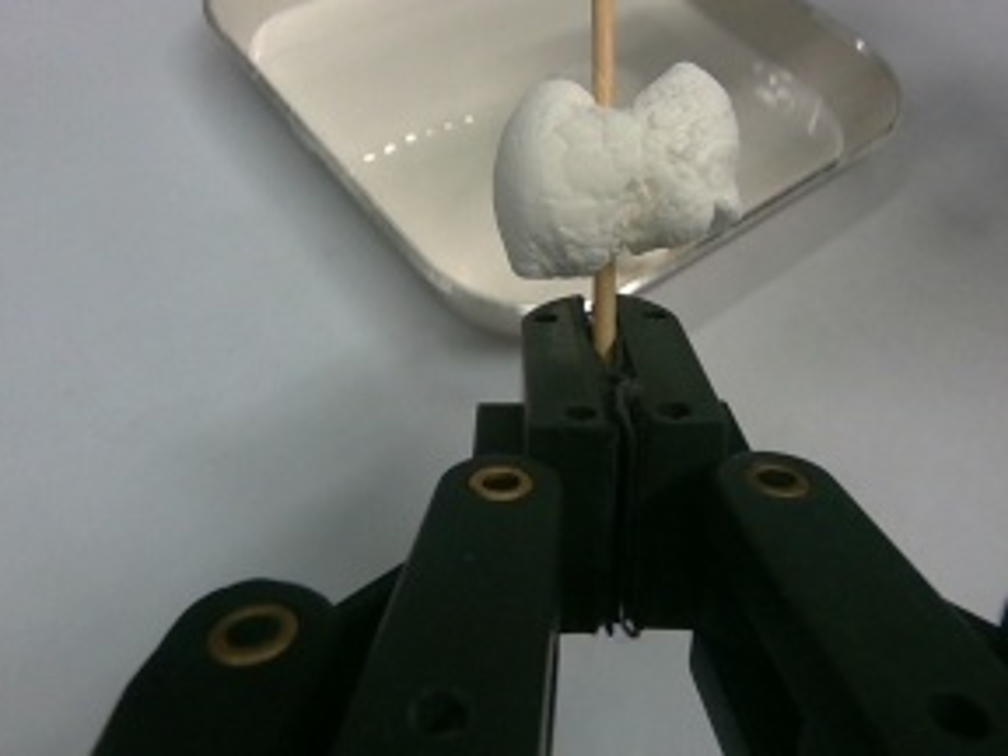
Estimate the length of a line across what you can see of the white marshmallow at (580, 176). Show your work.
True size ~ 3.0 cm
Opposite edges: (496, 188), (735, 155)
Size in the image = sqrt((735 - 496)**2 + (188 - 155)**2) = 241 px
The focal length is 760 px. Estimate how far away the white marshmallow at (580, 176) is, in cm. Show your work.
Distance from the camera = focal length * true size / size in the image = 760 * 3.0 / 241 = 9.5 cm
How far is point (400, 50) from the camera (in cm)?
21.8
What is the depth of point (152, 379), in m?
0.154
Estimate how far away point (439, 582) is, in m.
0.060
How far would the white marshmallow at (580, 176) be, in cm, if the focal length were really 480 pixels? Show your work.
Distance from the camera = focal length * true size / size in the image = 480 * 3.0 / 241 = 6.0 cm
